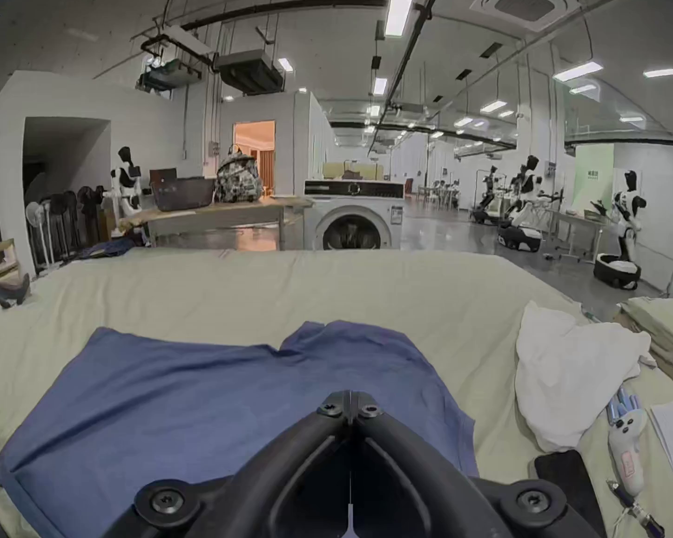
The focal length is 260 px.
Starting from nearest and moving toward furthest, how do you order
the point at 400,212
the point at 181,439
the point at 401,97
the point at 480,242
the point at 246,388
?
1. the point at 181,439
2. the point at 246,388
3. the point at 400,212
4. the point at 480,242
5. the point at 401,97

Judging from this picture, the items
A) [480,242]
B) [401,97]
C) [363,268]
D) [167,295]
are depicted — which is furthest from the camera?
[401,97]

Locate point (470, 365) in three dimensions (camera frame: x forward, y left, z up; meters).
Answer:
(0.379, -0.220, -0.158)

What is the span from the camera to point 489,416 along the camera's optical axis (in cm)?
27.5

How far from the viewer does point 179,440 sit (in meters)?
0.25

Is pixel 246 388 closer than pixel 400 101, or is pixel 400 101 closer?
pixel 246 388

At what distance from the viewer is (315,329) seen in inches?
16.79

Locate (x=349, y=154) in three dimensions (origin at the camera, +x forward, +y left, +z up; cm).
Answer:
(736.3, -35.3, 339.1)

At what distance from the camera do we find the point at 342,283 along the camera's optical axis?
2.322ft

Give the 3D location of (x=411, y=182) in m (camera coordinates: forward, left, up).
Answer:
(7.072, -2.112, 2.466)

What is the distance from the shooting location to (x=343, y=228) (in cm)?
158.3

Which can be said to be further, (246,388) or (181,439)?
(246,388)

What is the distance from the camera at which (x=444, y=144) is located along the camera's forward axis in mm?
6529

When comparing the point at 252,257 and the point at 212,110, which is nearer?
the point at 252,257

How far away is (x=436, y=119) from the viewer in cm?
668.6

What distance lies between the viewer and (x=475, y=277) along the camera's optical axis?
0.76 metres

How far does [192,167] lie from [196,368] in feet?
21.52

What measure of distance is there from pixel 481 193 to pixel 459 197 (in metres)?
0.65

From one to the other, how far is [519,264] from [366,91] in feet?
21.90

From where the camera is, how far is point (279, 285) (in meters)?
0.69

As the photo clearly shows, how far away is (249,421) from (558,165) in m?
7.48

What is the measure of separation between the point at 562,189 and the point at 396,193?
19.123 ft

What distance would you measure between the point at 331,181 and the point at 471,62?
7904mm
